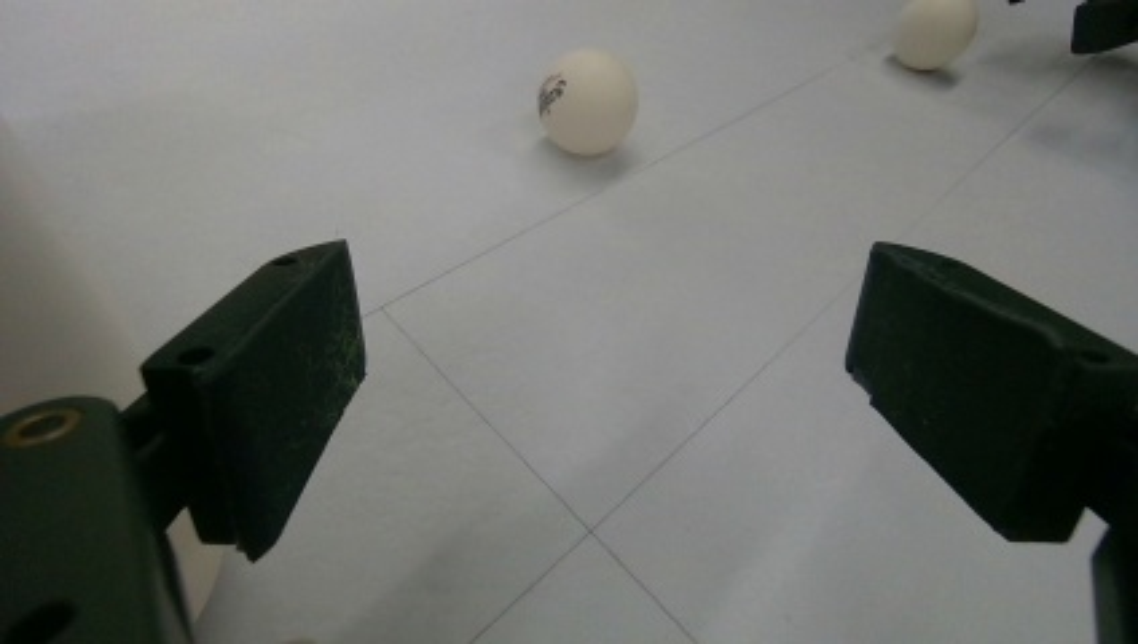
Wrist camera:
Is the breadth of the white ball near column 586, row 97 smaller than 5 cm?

Yep

